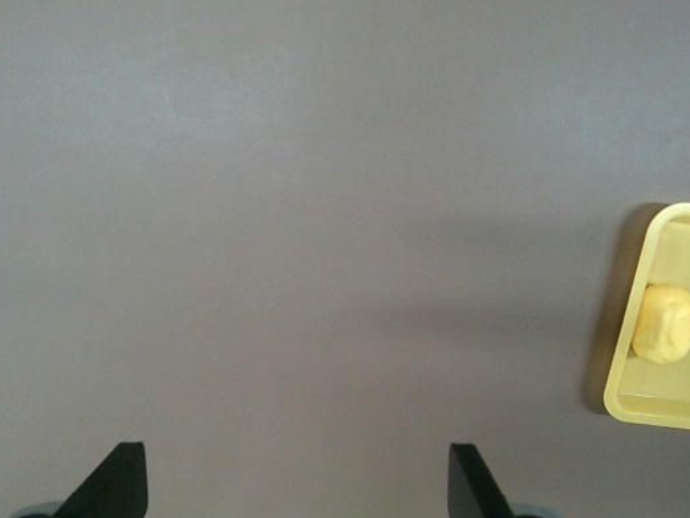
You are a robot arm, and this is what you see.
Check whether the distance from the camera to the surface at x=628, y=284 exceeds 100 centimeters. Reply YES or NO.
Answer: NO
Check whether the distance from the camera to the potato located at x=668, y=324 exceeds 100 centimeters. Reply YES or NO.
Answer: NO
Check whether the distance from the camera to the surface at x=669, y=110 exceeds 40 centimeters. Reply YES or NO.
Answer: YES
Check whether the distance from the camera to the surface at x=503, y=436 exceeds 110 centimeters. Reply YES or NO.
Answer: NO
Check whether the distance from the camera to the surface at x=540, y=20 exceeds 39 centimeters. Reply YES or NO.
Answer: YES
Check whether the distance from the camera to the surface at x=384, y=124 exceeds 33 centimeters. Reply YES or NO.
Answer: YES
